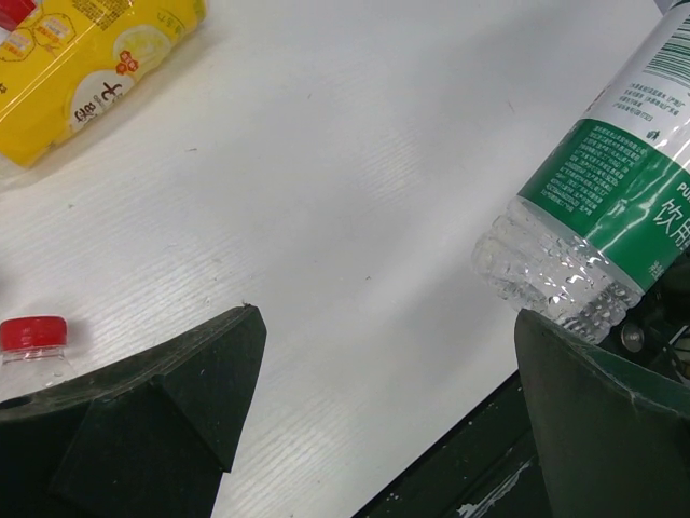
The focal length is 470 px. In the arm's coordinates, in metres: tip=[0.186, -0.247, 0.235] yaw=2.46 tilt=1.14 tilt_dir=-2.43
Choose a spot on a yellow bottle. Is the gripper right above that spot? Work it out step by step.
Yellow bottle: at (85, 45)
Spot straight below the gripper: (292, 347)
Error right in the image ≈ -0.147 m
Error up in the image ≈ 0.178 m
Image right, in the arm's axes = (cos(yaw), sin(yaw)) = (cos(2.46), sin(2.46)) = (-0.777, 0.630)
Image up, in the arm's axes = (-sin(yaw), cos(yaw)) = (-0.630, -0.777)
Move = error right × image right + error up × image up = -0.147 × (-0.777, 0.630) + 0.178 × (-0.630, -0.777) = (0.002, -0.231) m
New position = tip + move = (0.186, -0.247) + (0.002, -0.231) = (0.188, -0.478) m
Distance to move = √(0.002² + (-0.231)²) = 0.231 m
Lined up (within 0.02 m)? 0.231 ≥ 0.02, so no
